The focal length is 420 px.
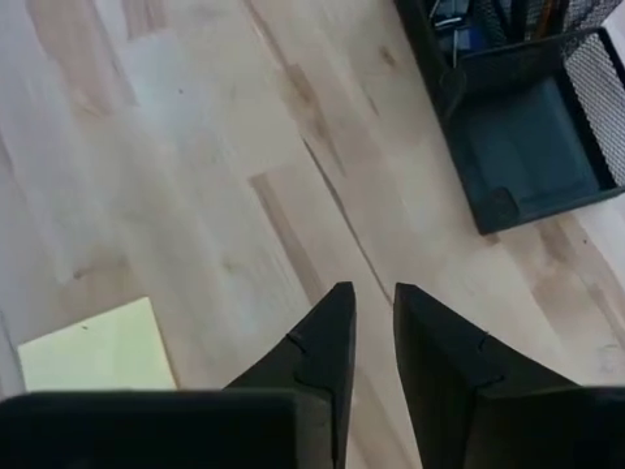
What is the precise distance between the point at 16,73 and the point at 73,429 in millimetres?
339

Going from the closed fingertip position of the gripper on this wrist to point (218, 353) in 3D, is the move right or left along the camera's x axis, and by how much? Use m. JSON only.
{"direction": "left", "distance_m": 0.074}

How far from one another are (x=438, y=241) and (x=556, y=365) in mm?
108

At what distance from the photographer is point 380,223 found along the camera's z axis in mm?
277

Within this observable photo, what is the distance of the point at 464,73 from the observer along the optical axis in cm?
24.4

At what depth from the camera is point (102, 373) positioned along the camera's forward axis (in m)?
0.253

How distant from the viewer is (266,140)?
0.288 metres

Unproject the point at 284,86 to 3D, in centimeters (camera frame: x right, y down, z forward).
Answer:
(-1.9, -10.3, 29.8)

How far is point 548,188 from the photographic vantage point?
28.1cm

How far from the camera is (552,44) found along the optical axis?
26.0 cm

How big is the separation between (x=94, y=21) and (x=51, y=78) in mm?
51

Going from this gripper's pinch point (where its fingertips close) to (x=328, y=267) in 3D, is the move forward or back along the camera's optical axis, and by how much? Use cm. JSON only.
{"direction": "forward", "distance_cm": 16.1}

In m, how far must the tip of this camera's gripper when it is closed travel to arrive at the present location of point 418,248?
0.173

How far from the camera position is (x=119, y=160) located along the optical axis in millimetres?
283

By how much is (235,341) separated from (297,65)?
0.631 ft

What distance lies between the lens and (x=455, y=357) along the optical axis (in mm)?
67

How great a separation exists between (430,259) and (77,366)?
0.221m

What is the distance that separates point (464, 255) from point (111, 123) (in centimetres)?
24.9

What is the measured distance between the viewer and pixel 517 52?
0.840ft

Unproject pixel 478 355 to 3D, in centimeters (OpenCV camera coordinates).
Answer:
(2.7, 2.0, 6.7)

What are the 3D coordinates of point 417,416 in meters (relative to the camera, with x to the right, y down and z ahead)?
(0.022, 0.038, 0.086)

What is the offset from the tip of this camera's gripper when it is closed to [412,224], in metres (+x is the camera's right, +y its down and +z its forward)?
(0.048, -0.025, 0.169)
